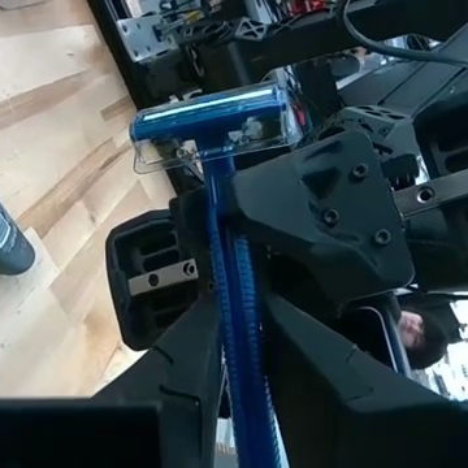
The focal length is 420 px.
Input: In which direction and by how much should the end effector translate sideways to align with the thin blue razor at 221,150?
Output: Left 5 mm.
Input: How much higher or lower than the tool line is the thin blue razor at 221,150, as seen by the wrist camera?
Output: Up 40 mm.
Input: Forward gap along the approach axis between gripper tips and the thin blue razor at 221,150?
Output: Around 8 mm.
